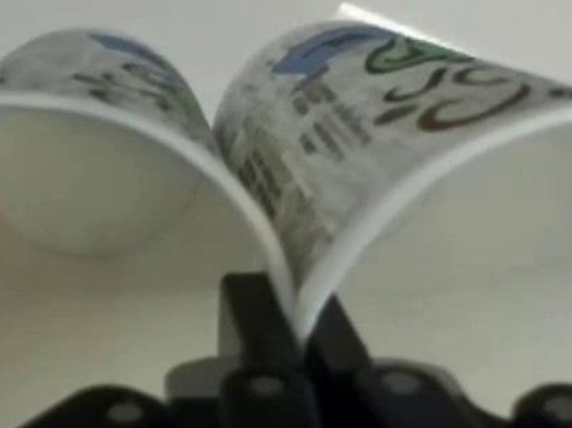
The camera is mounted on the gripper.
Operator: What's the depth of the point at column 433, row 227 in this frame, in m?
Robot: About 0.224 m.
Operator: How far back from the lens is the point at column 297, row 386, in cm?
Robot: About 13.2 cm.
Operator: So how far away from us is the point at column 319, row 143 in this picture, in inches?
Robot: About 7.3 in.
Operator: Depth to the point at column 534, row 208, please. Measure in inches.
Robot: About 8.4 in.
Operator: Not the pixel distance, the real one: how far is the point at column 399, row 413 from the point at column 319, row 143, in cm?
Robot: About 7.0 cm.
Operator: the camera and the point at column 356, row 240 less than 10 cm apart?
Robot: No.
